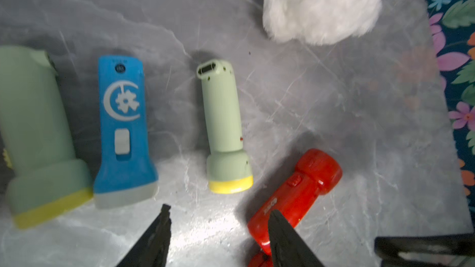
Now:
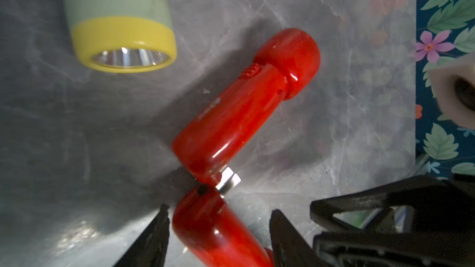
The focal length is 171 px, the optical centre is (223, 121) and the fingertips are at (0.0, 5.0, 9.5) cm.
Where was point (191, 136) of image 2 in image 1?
[260, 224]
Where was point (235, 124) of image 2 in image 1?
[287, 217]
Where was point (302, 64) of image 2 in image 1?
[327, 175]
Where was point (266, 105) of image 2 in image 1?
[306, 204]
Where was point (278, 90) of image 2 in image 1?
[314, 194]
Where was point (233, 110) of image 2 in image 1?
[285, 208]
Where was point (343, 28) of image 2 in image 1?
[365, 124]
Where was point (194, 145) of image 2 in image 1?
[262, 230]
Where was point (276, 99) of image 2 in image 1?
[312, 199]
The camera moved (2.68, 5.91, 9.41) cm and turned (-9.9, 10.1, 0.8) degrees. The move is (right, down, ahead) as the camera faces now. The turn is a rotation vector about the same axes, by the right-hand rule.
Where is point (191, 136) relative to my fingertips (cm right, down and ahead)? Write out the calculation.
Match in image 1: (260, 224)
Lens distortion: small, but non-square pixels can throw off triangulation
Estimated depth: about 10.5 cm
Right of the camera = (x - centre x) * depth / focal length = (191 - 223) * 10.5 / 171 = -2.0 cm
Down from the camera = (y - centre y) * depth / focal length = (136 - 121) * 10.5 / 171 = 0.9 cm
From the fingertips = (right, down, depth) - fingertips = (-2.0, 0.9, 10.5) - (0.0, 5.0, 9.5) = (-2.0, -4.1, 1.0) cm
Between the fingers? no
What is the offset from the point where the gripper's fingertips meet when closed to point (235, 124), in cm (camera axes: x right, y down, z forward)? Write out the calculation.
Match in image 1: (287, 217)
Lens distortion: small, but non-square pixels can throw off triangulation
Estimated depth: about 10.7 cm
Right of the camera = (x - centre x) * depth / focal length = (235 - 223) * 10.7 / 171 = 0.8 cm
Down from the camera = (y - centre y) * depth / focal length = (124 - 121) * 10.7 / 171 = 0.2 cm
From the fingertips = (right, down, depth) - fingertips = (0.8, 0.2, 10.7) - (0.0, 5.0, 9.5) = (0.8, -4.8, 1.2) cm
Between the fingers? no
